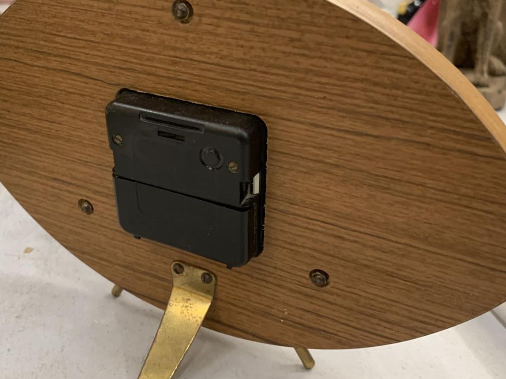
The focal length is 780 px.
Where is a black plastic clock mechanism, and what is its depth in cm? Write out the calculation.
Position in the image: (189, 174)
Opposite edges: (116, 97), (260, 251)
Apparent size = sqrt((260 - 116)^2 + (251 - 97)^2) = 211 px
Physical size ≈ 7.6 cm
Depth = focal length * physical size / apparent size = 780 * 7.6 / 211 = 28.1 cm
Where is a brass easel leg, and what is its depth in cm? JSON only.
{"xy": [174, 332], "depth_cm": 31.5}
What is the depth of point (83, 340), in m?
0.335
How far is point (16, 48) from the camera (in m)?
0.296
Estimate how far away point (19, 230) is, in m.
0.404
